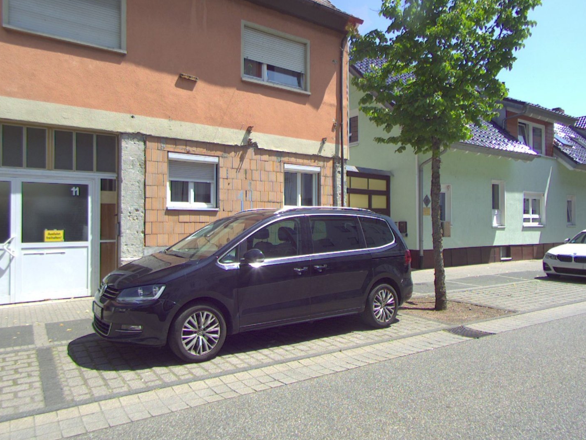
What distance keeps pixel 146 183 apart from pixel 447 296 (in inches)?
262

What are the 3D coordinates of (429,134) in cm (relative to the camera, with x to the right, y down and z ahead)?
(255, -155, 793)

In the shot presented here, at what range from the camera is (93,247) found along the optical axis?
26.2ft

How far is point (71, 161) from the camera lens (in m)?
7.71

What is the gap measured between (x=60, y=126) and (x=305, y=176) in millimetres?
7026

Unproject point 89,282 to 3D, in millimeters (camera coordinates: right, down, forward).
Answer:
(-4136, 1224, 7927)

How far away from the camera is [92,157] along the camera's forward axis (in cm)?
796

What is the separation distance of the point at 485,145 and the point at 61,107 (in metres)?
13.2

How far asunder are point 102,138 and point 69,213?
5.74 metres

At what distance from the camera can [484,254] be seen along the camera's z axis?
54.1 ft

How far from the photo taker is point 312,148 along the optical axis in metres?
11.2

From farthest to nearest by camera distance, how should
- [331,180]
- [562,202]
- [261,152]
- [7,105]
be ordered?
1. [562,202]
2. [331,180]
3. [261,152]
4. [7,105]

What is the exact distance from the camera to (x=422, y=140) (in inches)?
316

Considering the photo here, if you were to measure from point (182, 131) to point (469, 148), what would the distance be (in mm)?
10718

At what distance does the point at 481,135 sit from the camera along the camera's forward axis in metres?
15.3

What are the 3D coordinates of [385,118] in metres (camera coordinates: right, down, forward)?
(1.58, -1.70, 7.20)

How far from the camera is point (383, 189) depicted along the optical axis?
14.6m

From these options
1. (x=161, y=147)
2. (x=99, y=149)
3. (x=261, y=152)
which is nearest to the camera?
(x=99, y=149)

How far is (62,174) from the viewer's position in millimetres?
7594

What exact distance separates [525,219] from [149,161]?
16.8 m

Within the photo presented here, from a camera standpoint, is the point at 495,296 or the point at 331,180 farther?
the point at 331,180

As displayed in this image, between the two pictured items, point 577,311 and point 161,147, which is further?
point 161,147

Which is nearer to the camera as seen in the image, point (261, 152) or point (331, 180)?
point (261, 152)
